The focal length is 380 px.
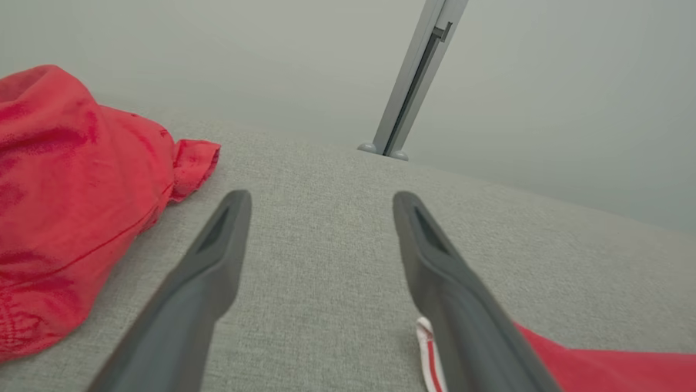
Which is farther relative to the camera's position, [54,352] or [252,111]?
[252,111]

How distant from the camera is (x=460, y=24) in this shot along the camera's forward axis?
663mm

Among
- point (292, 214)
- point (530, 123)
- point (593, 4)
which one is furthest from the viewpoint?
point (530, 123)

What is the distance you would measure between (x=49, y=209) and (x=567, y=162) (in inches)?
35.03

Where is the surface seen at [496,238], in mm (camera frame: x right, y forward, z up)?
(139, 363, -40)

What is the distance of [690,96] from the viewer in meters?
0.731

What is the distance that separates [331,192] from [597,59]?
25.09 inches

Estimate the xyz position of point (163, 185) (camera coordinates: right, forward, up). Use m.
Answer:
(-0.118, 0.236, 0.007)

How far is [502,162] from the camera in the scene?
32.31 inches

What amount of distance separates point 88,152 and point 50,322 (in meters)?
0.087

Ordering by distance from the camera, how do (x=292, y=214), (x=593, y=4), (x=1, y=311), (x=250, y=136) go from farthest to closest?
1. (x=593, y=4)
2. (x=250, y=136)
3. (x=292, y=214)
4. (x=1, y=311)

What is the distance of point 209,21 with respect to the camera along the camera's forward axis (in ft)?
2.131

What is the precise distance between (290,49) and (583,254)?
0.555 meters

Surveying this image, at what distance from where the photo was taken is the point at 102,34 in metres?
0.659

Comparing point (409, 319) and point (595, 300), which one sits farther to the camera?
point (595, 300)

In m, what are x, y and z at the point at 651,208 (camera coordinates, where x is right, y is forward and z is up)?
(0.697, 0.882, -0.028)

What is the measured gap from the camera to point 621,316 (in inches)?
12.43

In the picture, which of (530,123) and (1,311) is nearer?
(1,311)

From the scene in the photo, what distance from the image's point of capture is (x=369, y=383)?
210 mm

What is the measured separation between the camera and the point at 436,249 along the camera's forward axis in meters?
0.086

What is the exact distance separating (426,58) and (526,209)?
382 millimetres

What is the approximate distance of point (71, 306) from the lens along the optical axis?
180mm

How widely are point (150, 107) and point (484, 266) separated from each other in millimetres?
385
